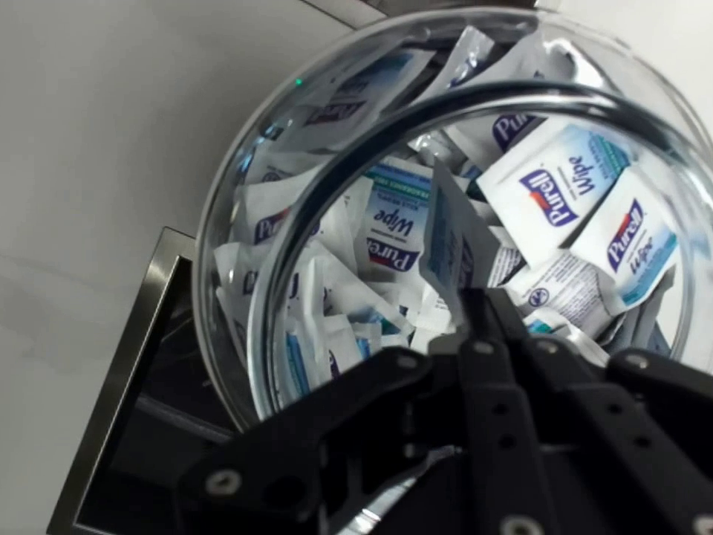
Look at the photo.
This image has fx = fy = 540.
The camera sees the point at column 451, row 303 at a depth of 18.3 cm.
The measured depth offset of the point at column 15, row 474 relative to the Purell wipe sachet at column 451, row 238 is 26.6 cm.
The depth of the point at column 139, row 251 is 40.7 cm.
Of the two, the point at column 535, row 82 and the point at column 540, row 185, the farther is the point at column 540, row 185.
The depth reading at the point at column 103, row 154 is 38.8 cm.
